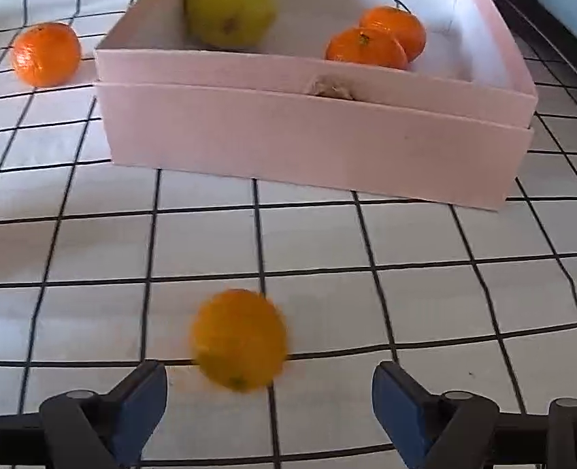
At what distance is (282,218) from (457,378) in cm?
10.3

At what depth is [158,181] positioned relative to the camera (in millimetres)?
242

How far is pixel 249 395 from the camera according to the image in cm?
17.4

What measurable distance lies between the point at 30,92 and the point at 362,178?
0.22 metres

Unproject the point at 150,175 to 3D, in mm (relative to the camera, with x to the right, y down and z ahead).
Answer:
(-68, -30, 245)

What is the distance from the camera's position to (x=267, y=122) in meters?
0.22

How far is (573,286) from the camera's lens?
21.0 cm

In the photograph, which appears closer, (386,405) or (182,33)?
(386,405)

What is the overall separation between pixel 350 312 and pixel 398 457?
0.200ft

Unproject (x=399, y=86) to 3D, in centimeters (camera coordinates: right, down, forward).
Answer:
(4.5, -6.0, 19.7)

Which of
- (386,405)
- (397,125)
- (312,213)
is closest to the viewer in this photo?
(386,405)

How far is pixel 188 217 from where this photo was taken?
22.8cm

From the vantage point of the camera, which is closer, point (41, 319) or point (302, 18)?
point (41, 319)

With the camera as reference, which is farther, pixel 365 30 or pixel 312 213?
pixel 365 30

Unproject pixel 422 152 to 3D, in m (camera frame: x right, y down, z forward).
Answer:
(0.059, -0.036, 0.218)

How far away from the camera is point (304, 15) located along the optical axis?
1.167 feet

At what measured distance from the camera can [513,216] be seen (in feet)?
0.78

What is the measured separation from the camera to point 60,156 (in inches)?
9.98

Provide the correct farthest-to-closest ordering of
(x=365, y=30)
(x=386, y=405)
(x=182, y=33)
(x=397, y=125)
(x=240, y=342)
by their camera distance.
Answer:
(x=182, y=33) > (x=365, y=30) > (x=397, y=125) > (x=240, y=342) > (x=386, y=405)

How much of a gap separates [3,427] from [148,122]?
17.5 centimetres

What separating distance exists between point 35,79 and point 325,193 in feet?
0.65

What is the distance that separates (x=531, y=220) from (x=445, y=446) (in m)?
0.20

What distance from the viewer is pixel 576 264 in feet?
0.72
